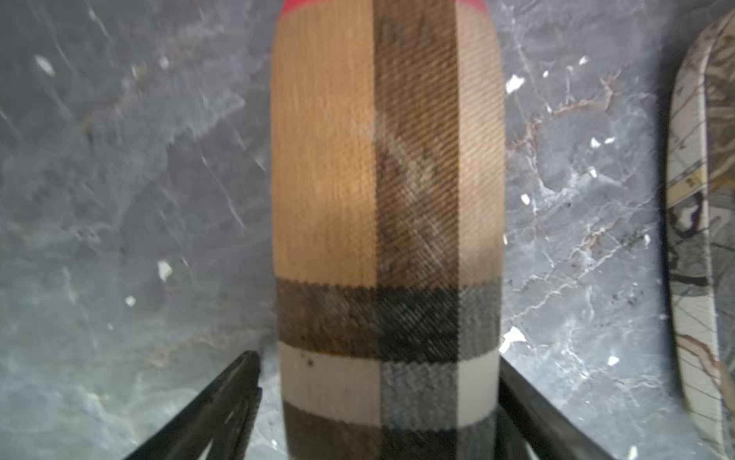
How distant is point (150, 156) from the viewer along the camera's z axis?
0.279 feet

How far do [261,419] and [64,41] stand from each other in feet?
0.441

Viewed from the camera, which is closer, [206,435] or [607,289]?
[206,435]

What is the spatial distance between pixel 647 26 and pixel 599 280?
3.35 inches

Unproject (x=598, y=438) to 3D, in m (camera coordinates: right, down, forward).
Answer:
(0.099, 0.083, 0.114)

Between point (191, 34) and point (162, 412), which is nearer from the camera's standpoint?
point (191, 34)

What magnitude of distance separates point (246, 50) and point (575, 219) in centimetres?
12.7

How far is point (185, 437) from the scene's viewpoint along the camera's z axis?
6.9 centimetres

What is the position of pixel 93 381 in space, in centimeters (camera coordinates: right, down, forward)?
(-9.9, 5.1, 9.6)

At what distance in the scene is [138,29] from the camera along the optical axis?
3.09 inches

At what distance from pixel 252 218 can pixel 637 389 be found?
0.550 feet

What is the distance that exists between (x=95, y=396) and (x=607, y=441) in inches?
8.06

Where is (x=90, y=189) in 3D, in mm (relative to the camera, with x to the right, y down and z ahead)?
(-92, -13, 86)

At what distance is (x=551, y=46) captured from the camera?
86 mm

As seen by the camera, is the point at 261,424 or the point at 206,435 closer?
the point at 206,435

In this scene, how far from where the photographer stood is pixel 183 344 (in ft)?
0.315

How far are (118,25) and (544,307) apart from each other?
0.171 m

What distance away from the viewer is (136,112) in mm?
83

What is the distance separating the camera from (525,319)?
0.336ft

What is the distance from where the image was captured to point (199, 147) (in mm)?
85

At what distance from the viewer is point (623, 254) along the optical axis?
101 millimetres
